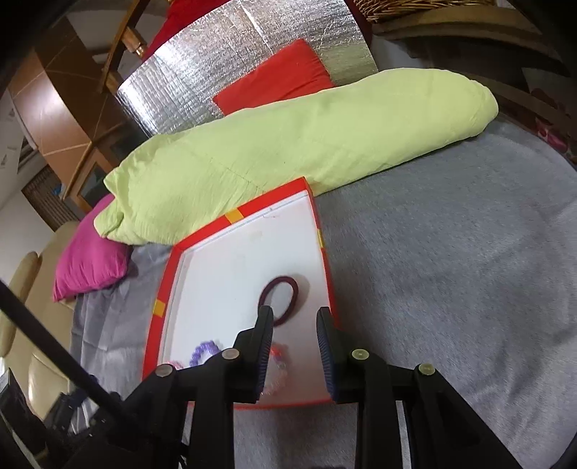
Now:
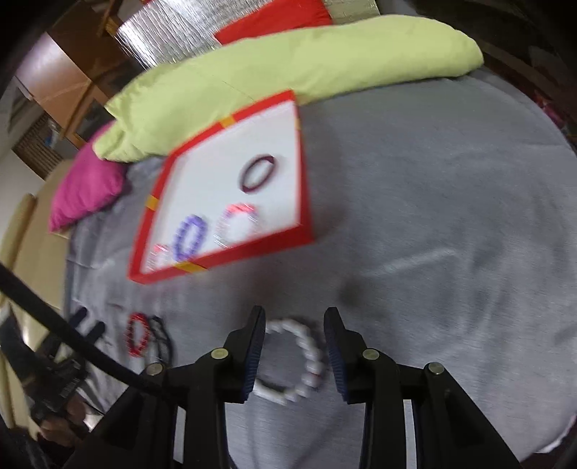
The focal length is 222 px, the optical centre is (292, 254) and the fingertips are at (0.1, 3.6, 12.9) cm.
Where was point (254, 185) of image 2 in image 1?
[277, 318]
